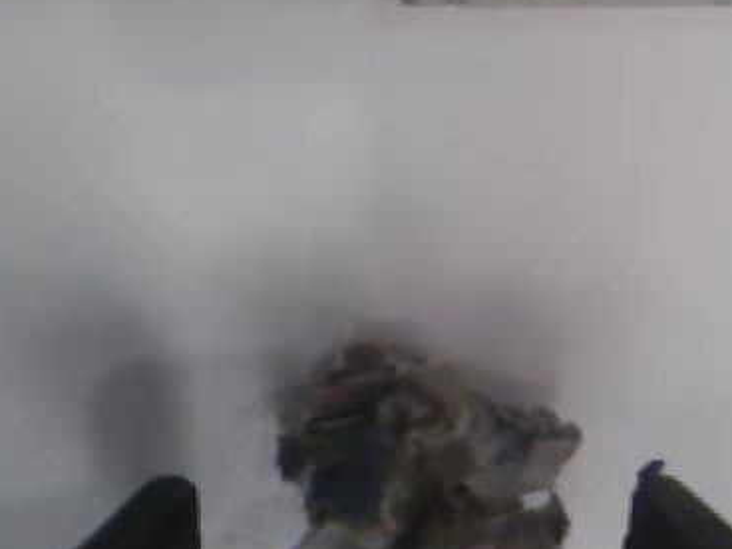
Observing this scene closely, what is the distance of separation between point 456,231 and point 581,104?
0.021 m

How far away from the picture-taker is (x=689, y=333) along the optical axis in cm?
13.1

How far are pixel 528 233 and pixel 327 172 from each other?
2.7 cm

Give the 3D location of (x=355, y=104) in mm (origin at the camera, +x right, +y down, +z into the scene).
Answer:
(-1, -20, 113)

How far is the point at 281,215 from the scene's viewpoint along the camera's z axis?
11.7 centimetres

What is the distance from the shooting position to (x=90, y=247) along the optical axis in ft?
0.377

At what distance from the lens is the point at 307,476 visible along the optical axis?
0.114m

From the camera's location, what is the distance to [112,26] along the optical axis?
107 mm

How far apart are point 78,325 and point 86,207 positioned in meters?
0.015

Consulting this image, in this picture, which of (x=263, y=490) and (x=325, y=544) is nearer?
(x=325, y=544)

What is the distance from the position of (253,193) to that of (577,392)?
51 mm

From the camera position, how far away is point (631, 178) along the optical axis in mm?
122

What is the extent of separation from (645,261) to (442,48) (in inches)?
1.53

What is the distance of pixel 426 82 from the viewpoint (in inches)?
4.47

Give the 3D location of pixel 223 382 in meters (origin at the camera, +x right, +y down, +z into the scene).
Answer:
(-0.018, 0.014, 0.123)

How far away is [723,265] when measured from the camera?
128 mm

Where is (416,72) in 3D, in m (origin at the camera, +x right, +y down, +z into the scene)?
(0.006, -0.023, 0.113)

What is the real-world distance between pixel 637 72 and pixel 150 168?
0.058m

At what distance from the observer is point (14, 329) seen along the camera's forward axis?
0.117m
